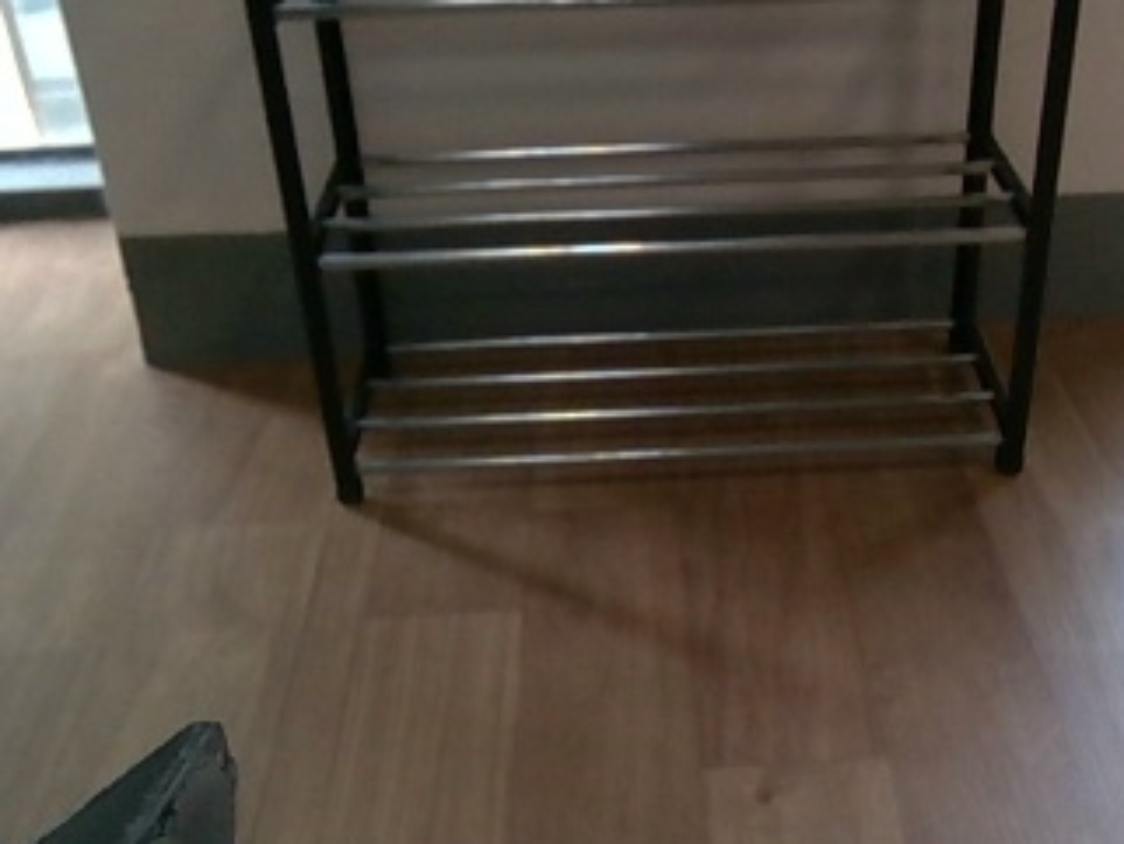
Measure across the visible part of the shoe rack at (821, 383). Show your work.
Real size ≈ 52.0 cm
Opposite edges: (253, 54), (1073, 54)
Apparent size = 1073 − 253 = 820 px
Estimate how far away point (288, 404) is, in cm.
114.3
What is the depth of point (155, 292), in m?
1.171
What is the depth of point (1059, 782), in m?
0.774
